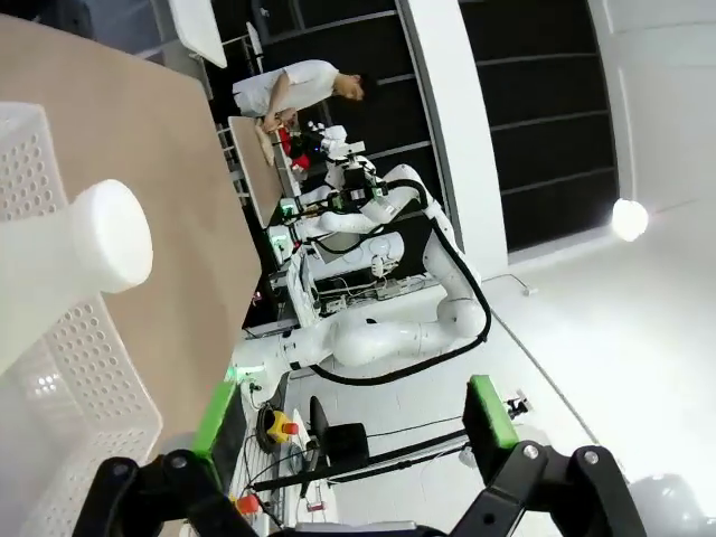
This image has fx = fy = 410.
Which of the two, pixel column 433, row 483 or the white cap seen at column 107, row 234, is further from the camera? pixel column 433, row 483
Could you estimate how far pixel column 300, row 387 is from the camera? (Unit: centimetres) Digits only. 428.3
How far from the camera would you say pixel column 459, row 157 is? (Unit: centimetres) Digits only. 454.5
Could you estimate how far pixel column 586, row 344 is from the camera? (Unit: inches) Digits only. 143.6
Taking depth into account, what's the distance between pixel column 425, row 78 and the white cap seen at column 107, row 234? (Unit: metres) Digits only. 4.760
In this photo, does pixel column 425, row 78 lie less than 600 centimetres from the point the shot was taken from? Yes.
